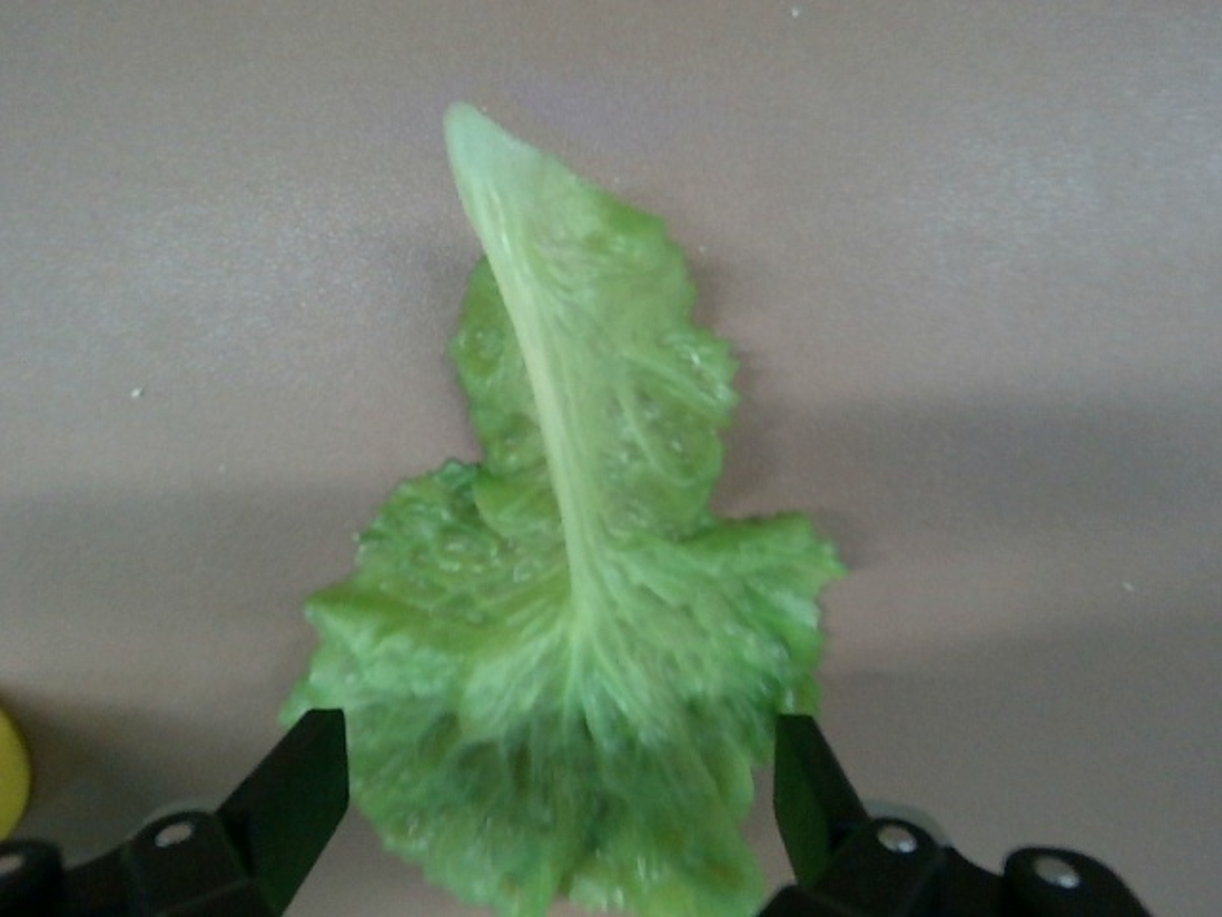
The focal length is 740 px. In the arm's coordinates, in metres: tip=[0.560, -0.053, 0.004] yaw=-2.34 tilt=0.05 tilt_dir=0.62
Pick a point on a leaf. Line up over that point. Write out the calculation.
Leaf: pixel (573, 631)
Where the gripper would land: (567, 731)
Gap right in the picture ≈ 0.003 m
Gap up in the picture ≈ 0.027 m
Picture right, in the arm's axes = (cos(yaw), sin(yaw)) = (cos(-2.34), sin(-2.34)) = (-0.696, -0.718)
Picture up, in the arm's axes = (-sin(yaw), cos(yaw)) = (0.718, -0.696)
Move = gap right × picture right + gap up × picture up = 0.003 × (-0.696, -0.718) + 0.027 × (0.718, -0.696) = (0.017, -0.021) m
Target = tip + move = (0.560, -0.053) + (0.017, -0.021) = (0.577, -0.074) m
Length of the move = √(0.017² + (-0.021)²) = 0.027 m
Already lined up (within 0.02 m)? 0.027 ≥ 0.02, so no
